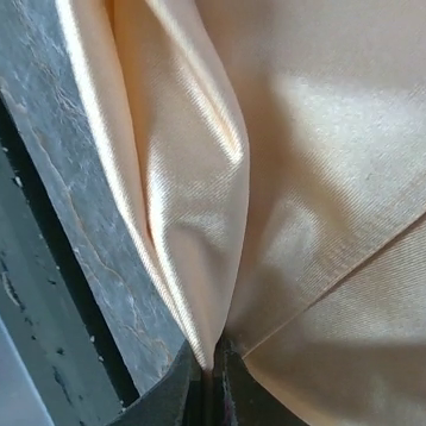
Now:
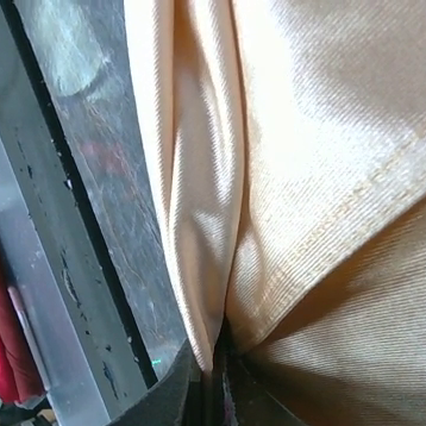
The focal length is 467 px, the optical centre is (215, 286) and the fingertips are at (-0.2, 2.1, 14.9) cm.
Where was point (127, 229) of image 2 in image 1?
[105, 225]
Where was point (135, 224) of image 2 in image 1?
[116, 219]
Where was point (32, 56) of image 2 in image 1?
out of view
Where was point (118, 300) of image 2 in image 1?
[80, 300]
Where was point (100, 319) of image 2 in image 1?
[52, 322]
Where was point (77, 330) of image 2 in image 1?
[16, 337]
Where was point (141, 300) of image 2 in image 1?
[115, 297]
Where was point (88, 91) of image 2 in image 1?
[62, 83]
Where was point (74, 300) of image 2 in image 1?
[16, 304]
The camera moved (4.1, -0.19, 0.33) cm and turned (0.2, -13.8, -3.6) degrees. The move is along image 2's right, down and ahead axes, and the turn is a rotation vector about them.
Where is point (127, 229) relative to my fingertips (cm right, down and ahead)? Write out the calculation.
In image 1: (105, 225)
Lens distortion: small
Without the rotation = (105, 225) rotated by (-0.2, 13.8, 3.6) degrees = (223, 225)
Parallax in x = 223 - 127 = 96 px
Pixels from centre = 223 - 215 = 8 px
Depth = (focal length * move right - pixels from centre * move ahead) / parallax = (467 * 4.1 - 8 * 0.33) / 96 = (1914.7 - 2.64) / 96 = 1912.06 / 96 = 19.9 cm
Right of the camera = (x - centre x) * depth / focal length = (127 - 215) * 19.9 / 467 = -3.7 cm
Down from the camera = (y - centre y) * depth / focal length = (229 - 286) * 19.9 / 467 = -2.4 cm
Offset = (right, down, depth) - fingertips = (-3.7, -2.4, 19.9) - (-0.2, 2.1, 14.9) = (-3.5, -4.5, 5.0) cm
Between the fingers? no
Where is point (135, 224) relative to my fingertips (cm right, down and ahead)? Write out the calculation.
In image 1: (116, 219)
Lens distortion: small
Without the rotation = (116, 219) rotated by (-0.2, 13.8, 3.6) degrees = (234, 220)
Parallax in x = 234 - 135 = 99 px
Pixels from centre = 234 - 215 = 19 px
Depth = (focal length * move right - pixels from centre * move ahead) / parallax = (467 * 4.1 - 19 * 0.33) / 99 = (1914.7 - 6.27) / 99 = 1908.43 / 99 = 19.3 cm
Right of the camera = (x - centre x) * depth / focal length = (135 - 215) * 19.3 / 467 = -3.3 cm
Down from the camera = (y - centre y) * depth / focal length = (224 - 286) * 19.3 / 467 = -2.6 cm
Offset = (right, down, depth) - fingertips = (-3.3, -2.6, 19.3) - (-0.2, 2.1, 14.9) = (-3.1, -4.7, 4.4) cm
Between the fingers? no
